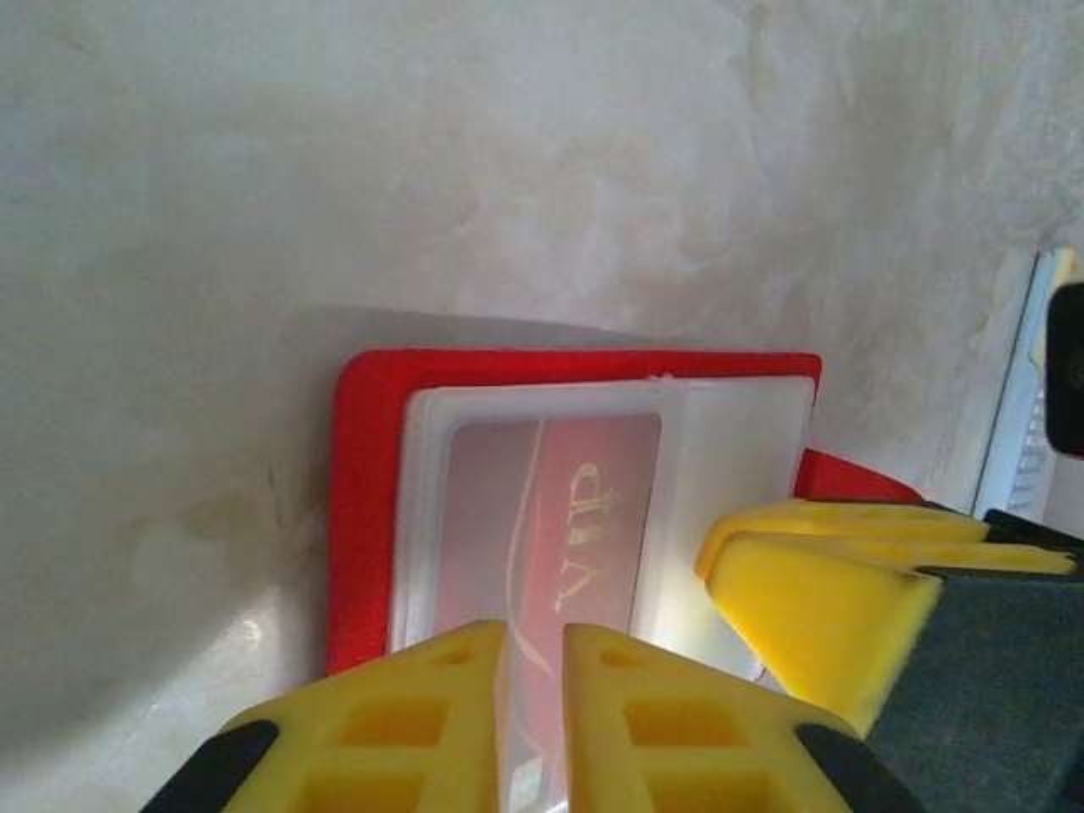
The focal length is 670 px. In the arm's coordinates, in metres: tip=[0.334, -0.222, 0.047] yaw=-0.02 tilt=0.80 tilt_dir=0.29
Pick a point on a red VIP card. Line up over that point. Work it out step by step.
Red VIP card: pixel (547, 498)
Going straight down, the gripper lands at: (438, 595)
Gap right in the picture ≈ 0.024 m
Gap up in the picture ≈ 0.010 m
Picture right, in the arm's axes = (cos(yaw), sin(yaw)) = (cos(-0.02), sin(-0.02)) = (1.000, -0.020)
Picture up, in the arm's axes = (-sin(yaw), cos(yaw)) = (0.020, 1.000)
Move = gap right · picture right + gap up · picture up = 0.024 · (1.000, -0.020) + 0.010 · (0.020, 1.000) = (0.024, 0.010) m
New position = tip + move = (0.334, -0.222) + (0.024, 0.010) = (0.358, -0.212) m
Length of the move = √(0.024² + 0.010²) = 0.026 m
Lined up before the move (within 0.02 m)? 0.026 ≥ 0.02, so no
